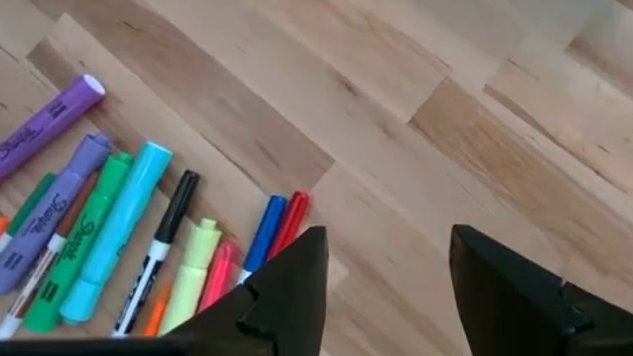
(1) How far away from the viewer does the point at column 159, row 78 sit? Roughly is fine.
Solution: I'd estimate 31 centimeters.
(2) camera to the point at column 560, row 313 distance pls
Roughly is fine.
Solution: Somewhere near 6 centimeters.
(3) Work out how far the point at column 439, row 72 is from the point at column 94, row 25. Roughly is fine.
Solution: About 25 centimeters apart.
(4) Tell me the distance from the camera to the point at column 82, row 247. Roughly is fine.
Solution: Looks like 29 centimeters.
